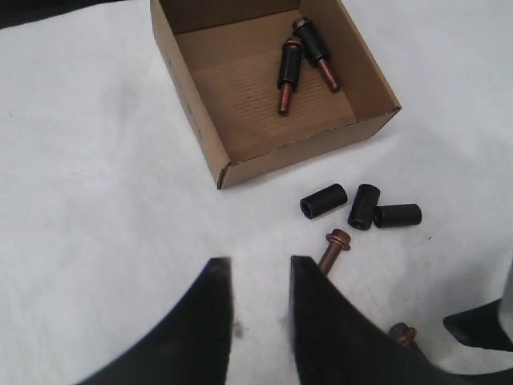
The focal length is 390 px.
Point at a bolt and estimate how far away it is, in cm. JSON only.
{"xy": [292, 47], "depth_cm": 34.8}
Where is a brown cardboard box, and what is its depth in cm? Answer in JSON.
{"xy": [220, 46], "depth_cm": 35.5}
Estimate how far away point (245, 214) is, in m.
0.304
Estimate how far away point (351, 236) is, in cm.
31.4
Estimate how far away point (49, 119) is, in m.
0.302
